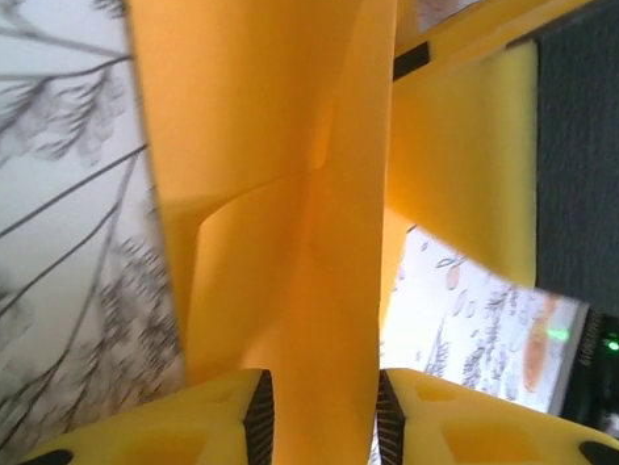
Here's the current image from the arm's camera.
(1) From where the camera stands, is the point at x=249, y=100 or the point at x=436, y=5 closer?
Solution: the point at x=249, y=100
(2) How far away from the viewer does the point at x=456, y=319 sit? Give it in inches.
Solution: 7.2 inches
(3) Find the depth of the point at x=96, y=167. Give it in inches.
Solution: 3.0 inches
(4) Roughly how far is the point at x=87, y=258 from the point at x=603, y=200 in the actual scene? Give it in inches.
Solution: 2.9 inches
